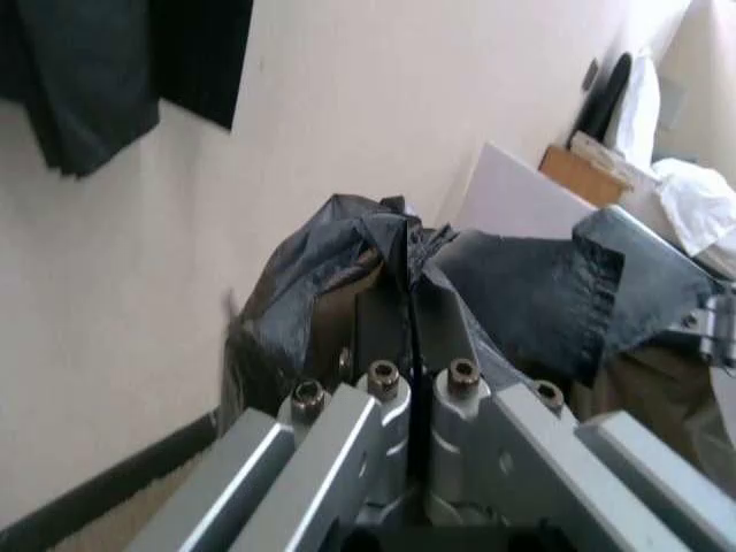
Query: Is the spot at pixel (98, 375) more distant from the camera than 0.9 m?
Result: no
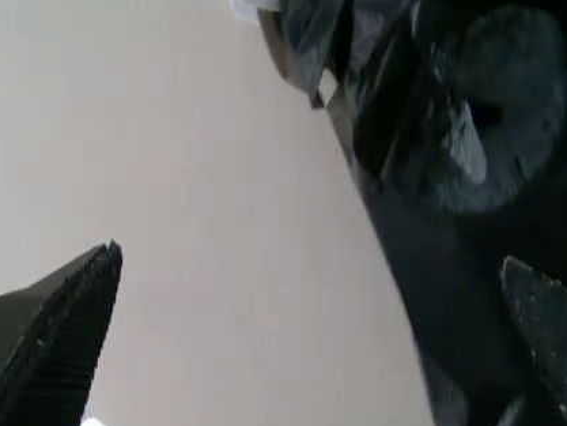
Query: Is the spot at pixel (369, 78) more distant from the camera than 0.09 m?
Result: yes
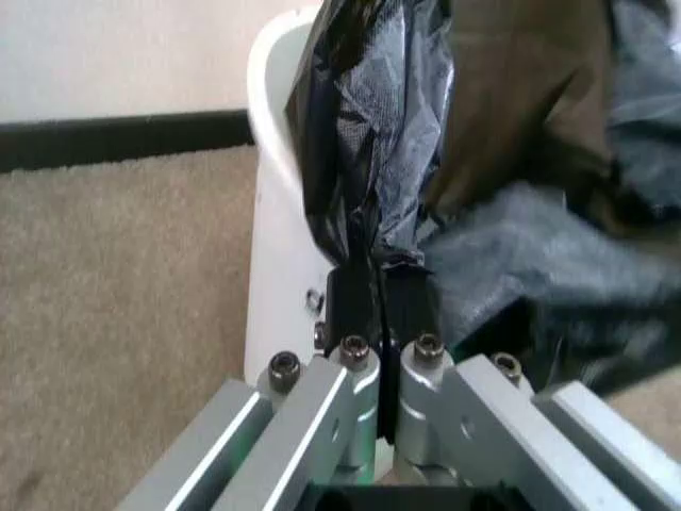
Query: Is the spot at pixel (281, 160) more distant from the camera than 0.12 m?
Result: yes
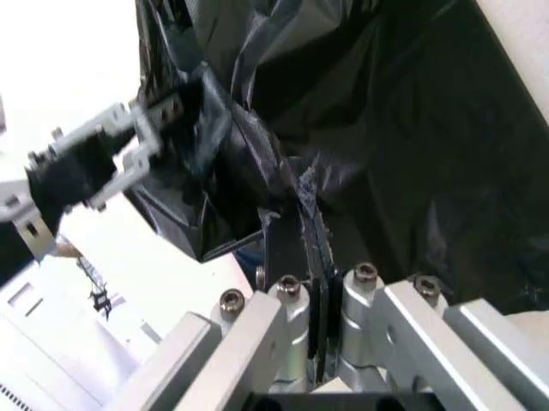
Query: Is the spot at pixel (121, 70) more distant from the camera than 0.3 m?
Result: yes
